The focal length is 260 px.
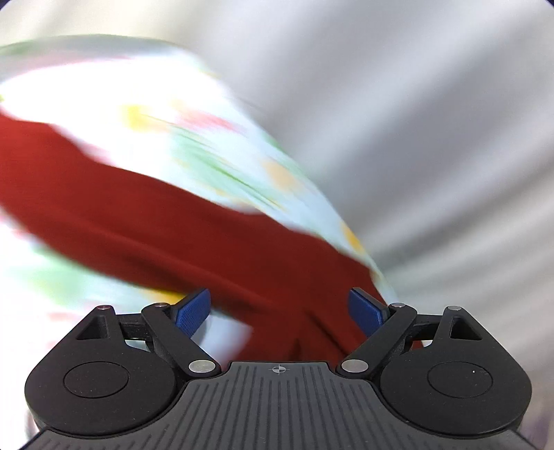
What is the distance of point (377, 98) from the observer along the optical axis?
34.5 cm

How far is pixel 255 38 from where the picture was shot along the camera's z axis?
0.355 metres

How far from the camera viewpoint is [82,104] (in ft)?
0.592

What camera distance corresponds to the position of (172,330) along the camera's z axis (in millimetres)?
78

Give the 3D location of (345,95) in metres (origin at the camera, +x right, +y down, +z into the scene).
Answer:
(0.109, -0.217, 0.370)

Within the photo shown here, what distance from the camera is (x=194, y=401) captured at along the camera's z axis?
4.7 centimetres

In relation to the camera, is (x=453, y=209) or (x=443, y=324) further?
(x=453, y=209)

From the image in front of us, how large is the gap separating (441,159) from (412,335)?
381mm

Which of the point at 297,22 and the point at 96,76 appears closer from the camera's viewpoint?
the point at 96,76

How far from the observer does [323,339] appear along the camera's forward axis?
0.793 feet

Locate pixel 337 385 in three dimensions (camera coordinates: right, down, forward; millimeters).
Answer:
(14, 38, 53)

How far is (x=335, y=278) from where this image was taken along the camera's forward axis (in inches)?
12.02

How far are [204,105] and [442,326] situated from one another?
356 millimetres

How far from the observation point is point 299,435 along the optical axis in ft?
0.127

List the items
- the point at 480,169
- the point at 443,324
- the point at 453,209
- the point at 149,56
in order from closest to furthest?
the point at 443,324, the point at 149,56, the point at 480,169, the point at 453,209

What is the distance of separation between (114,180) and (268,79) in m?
0.324

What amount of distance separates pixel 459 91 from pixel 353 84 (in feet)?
0.570

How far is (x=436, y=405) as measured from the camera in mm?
40

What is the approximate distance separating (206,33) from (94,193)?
41.0 cm

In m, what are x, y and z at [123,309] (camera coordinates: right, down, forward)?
(-0.098, 0.051, 0.139)

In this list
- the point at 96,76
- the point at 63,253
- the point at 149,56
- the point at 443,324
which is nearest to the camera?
the point at 443,324

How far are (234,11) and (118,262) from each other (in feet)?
1.503

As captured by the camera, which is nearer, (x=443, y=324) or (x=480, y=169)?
(x=443, y=324)
